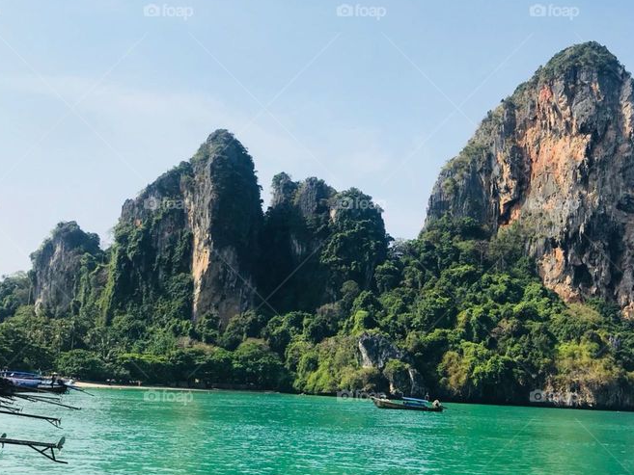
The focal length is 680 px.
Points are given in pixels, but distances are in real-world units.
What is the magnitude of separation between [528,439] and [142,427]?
23.0 meters

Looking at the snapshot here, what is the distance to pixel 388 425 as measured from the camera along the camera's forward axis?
4866 cm

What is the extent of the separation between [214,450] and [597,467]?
16.5 meters

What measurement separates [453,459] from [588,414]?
55.2 m

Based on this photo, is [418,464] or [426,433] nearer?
[418,464]

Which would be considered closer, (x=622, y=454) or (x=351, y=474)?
(x=351, y=474)

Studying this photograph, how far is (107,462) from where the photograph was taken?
23.6 m

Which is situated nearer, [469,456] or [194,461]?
[194,461]

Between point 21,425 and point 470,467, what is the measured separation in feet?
82.8

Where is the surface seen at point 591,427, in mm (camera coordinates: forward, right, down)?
(55318, 22801, 15860)

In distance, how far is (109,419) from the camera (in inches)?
1655

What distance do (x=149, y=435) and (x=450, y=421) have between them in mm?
30233

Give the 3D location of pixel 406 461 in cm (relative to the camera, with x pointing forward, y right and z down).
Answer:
(2846, 382, 953)

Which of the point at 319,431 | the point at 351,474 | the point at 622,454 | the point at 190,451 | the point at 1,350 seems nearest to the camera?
the point at 351,474

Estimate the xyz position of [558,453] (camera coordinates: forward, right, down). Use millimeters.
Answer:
(33691, 12220, 10975)

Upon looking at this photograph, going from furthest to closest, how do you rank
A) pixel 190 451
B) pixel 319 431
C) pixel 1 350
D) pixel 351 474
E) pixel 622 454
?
pixel 1 350 → pixel 319 431 → pixel 622 454 → pixel 190 451 → pixel 351 474

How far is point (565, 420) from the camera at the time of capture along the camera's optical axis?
207 feet

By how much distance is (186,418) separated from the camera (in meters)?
46.1

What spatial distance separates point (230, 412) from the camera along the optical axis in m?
54.9

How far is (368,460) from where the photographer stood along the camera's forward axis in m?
28.2

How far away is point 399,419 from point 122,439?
1155 inches

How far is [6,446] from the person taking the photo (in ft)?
89.0

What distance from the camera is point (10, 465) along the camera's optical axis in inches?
859
